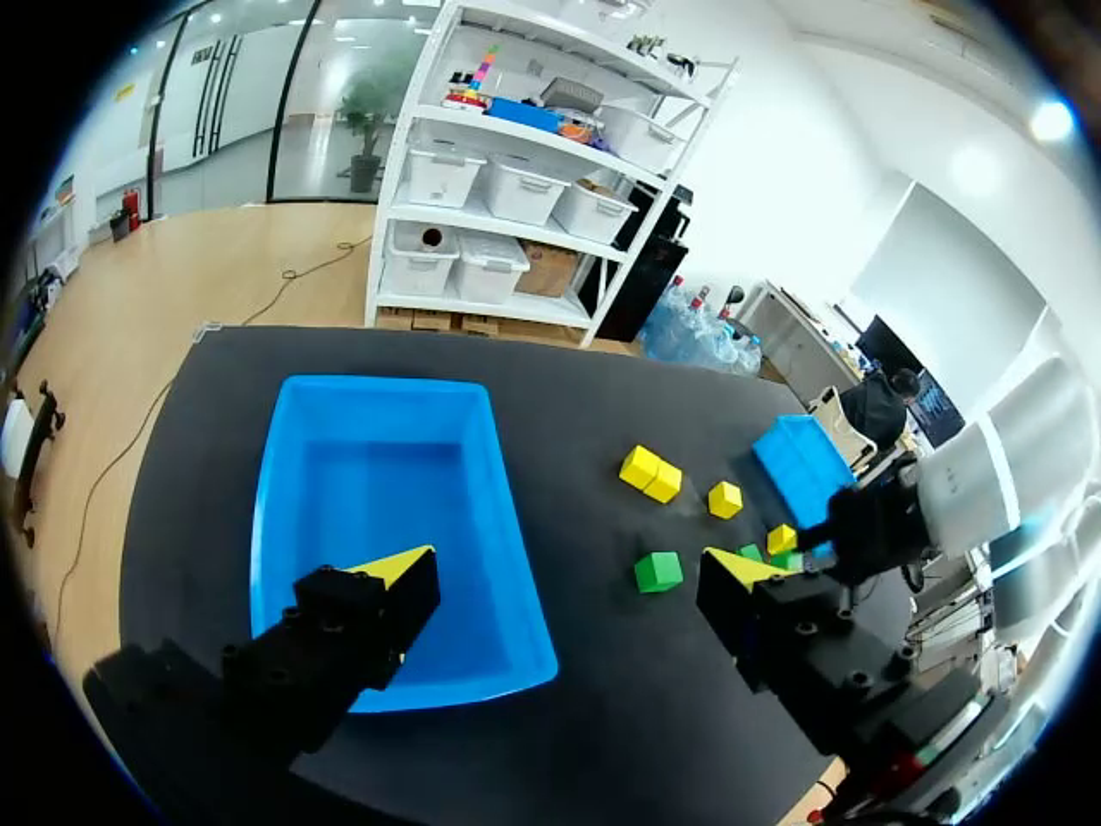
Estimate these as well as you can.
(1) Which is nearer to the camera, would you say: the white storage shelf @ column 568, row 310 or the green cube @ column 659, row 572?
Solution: The green cube.
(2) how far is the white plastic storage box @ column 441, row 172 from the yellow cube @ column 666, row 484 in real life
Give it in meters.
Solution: 1.293 metres.
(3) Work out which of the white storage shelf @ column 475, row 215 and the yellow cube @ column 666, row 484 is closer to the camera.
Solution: The yellow cube.
